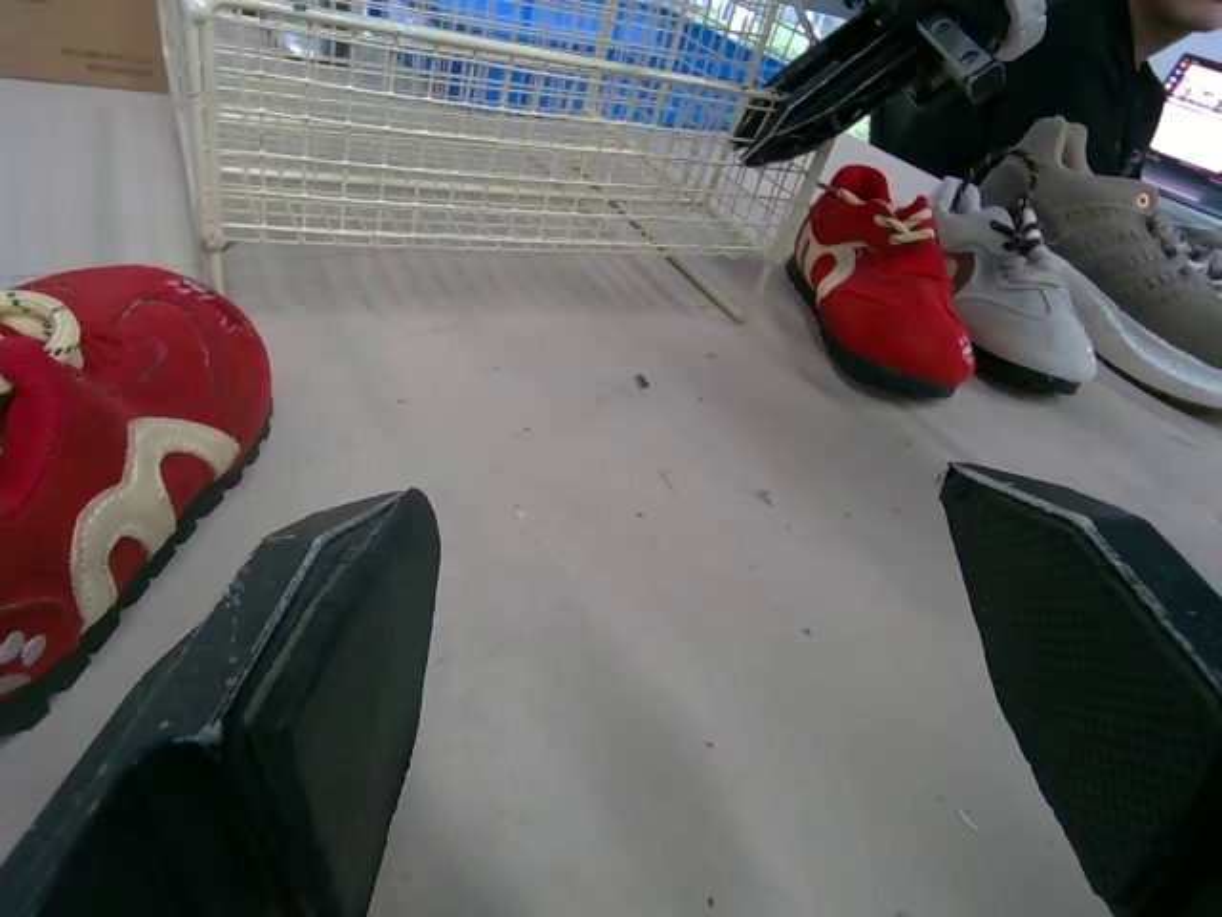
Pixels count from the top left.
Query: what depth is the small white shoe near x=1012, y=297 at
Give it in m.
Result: 0.399 meters
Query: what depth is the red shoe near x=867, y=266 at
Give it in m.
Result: 0.382 meters
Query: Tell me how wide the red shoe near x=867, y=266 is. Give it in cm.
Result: 6.6 centimeters
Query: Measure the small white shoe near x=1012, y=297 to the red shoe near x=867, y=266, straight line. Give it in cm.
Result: 8.5 centimeters
